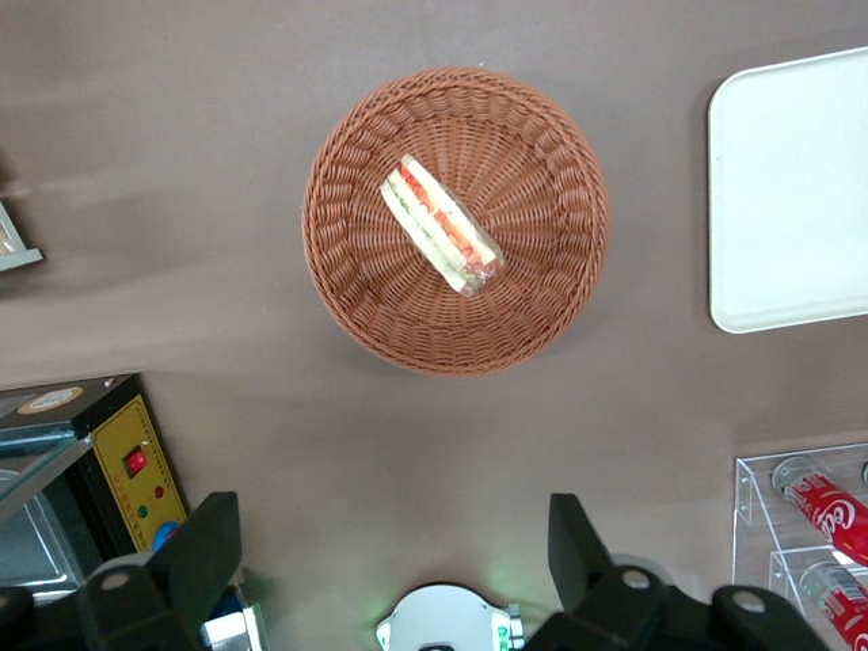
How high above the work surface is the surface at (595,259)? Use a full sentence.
Measured up from the work surface, the surface at (595,259) is at 5.5 centimetres.
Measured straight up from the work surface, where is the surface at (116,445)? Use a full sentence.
Measured up from the work surface, the surface at (116,445) is at 7.2 centimetres.
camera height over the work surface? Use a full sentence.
The camera is 56.1 centimetres above the work surface.
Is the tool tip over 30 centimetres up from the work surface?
yes
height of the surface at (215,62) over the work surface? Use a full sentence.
Relative to the work surface, the height of the surface at (215,62) is 0.0 centimetres.
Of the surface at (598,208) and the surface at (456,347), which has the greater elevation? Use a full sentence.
Of the surface at (598,208) and the surface at (456,347), the surface at (598,208) is higher.
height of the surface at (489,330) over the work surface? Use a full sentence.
The surface at (489,330) is 2.0 centimetres above the work surface.
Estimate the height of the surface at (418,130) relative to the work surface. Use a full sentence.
Measured up from the work surface, the surface at (418,130) is at 1.5 centimetres.
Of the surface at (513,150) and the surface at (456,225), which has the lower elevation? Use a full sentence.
Of the surface at (513,150) and the surface at (456,225), the surface at (513,150) is lower.
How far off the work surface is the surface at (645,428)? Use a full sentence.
Relative to the work surface, the height of the surface at (645,428) is 0.0 centimetres.
